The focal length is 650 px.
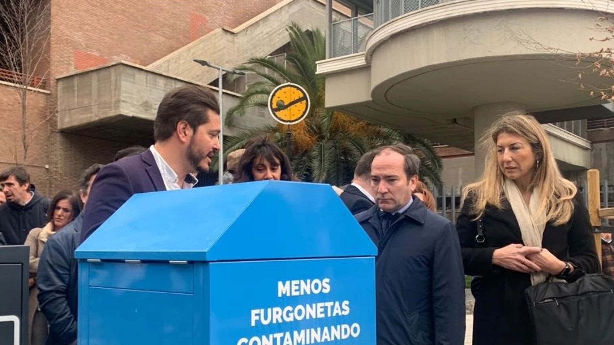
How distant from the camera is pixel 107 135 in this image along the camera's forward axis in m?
23.9

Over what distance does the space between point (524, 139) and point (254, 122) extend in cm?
2238

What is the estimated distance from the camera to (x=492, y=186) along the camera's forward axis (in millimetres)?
3146

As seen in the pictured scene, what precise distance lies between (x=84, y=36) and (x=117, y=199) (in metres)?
22.9

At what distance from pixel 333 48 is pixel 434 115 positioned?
3.57 m

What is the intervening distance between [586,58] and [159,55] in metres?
17.7

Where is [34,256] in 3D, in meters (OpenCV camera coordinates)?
(-2.11, 0.65, 4.98)

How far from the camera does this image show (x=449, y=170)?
30.3m

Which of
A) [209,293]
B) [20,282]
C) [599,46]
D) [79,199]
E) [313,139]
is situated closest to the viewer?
[209,293]

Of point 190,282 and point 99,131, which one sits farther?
point 99,131

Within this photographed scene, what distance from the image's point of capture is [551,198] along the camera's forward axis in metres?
3.03

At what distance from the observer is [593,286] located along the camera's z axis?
2985 mm

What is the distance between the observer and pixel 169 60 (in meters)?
25.0

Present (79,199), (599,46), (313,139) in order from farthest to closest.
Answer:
(313,139)
(599,46)
(79,199)

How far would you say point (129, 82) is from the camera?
21283 millimetres

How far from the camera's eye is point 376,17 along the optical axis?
673 inches

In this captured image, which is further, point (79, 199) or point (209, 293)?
point (79, 199)

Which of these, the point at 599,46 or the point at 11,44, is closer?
the point at 599,46

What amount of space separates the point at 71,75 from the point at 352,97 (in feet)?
33.7

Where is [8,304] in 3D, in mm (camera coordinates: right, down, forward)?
(-1211, 538, 2608)

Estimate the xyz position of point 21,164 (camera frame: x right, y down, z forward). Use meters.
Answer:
(-9.32, -0.28, 21.03)

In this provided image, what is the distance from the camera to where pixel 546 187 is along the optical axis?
3.07 metres

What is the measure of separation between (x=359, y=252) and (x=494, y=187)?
1538mm
